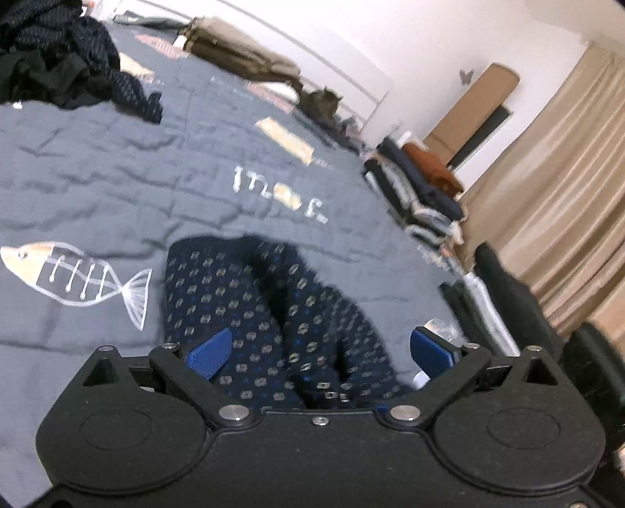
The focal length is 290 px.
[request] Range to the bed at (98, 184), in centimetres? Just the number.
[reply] 23.0
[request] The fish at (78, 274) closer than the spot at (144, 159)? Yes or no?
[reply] yes
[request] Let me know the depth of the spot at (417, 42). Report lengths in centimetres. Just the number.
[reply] 150.2
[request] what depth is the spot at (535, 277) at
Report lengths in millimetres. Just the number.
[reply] 1248
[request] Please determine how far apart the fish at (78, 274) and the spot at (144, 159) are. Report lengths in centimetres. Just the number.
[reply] 20.5
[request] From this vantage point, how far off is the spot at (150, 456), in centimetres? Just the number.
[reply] 4.0
